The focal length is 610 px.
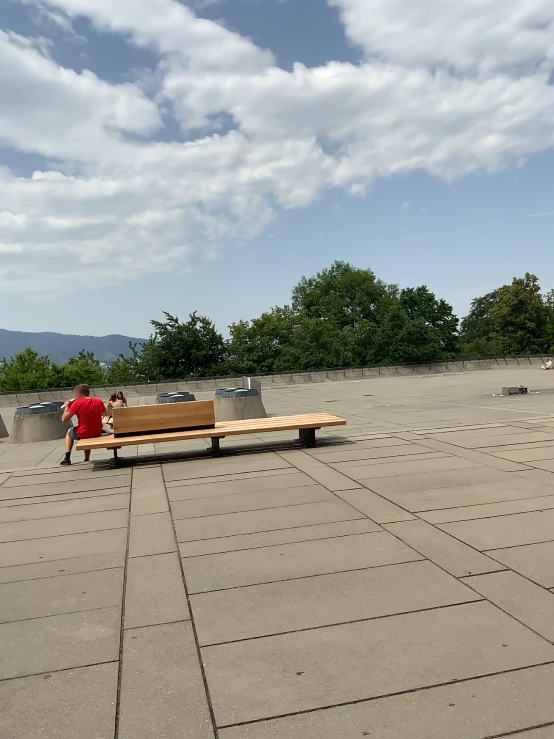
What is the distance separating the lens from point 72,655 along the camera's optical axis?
126 inches

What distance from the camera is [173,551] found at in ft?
15.7

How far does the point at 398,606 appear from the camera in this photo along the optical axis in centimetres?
353

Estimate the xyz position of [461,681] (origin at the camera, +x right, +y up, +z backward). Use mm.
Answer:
(815, -1393, -2729)

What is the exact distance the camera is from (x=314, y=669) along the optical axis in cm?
290

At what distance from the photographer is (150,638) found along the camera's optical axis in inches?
131

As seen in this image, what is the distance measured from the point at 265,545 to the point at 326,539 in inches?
18.8

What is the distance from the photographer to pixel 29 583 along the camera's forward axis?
422 centimetres

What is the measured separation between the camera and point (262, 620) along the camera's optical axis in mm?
3447

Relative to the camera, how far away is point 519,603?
346 cm

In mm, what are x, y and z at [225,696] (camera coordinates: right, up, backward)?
(-236, -1463, -2740)

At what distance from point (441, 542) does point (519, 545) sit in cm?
54

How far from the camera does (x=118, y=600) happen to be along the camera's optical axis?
3.87 m

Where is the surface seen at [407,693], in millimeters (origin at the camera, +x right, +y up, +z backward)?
(558, -1412, -2668)
